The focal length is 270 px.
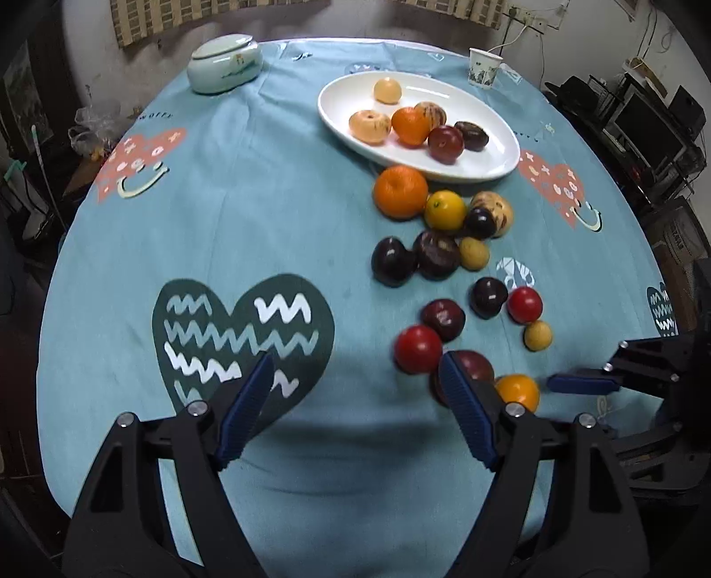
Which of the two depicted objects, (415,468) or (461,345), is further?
(461,345)

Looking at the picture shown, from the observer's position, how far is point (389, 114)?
302 millimetres

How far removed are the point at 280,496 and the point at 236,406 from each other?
11.1cm

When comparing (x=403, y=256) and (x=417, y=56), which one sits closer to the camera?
(x=403, y=256)

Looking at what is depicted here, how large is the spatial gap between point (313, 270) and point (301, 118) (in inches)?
8.33

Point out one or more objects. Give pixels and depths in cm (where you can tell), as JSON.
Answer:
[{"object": "lidded pale ceramic bowl", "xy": [224, 64], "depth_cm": 28.1}, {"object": "orange-yellow fruit", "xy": [517, 391], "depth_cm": 14.8}, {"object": "red tomato", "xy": [417, 349], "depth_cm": 16.2}, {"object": "white oval plate", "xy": [489, 174]}, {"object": "dark plum", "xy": [478, 360], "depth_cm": 15.7}, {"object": "paper cup", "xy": [484, 66], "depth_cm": 36.9}]

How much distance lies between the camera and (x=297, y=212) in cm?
22.5

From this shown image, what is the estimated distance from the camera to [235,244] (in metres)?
0.206

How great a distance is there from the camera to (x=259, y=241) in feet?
0.686

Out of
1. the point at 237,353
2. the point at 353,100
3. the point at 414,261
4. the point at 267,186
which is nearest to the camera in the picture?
the point at 237,353

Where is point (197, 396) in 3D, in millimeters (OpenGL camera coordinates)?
(-109, -78, -153)

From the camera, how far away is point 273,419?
15.3 centimetres

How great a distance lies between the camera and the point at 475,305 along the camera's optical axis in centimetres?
19.4

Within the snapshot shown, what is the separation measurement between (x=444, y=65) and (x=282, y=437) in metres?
0.684

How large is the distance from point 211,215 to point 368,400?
0.199 meters

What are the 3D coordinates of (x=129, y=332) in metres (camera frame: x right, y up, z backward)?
(-0.184, -0.041, -0.163)

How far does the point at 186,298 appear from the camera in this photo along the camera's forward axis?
18.2cm

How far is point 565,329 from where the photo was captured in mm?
201
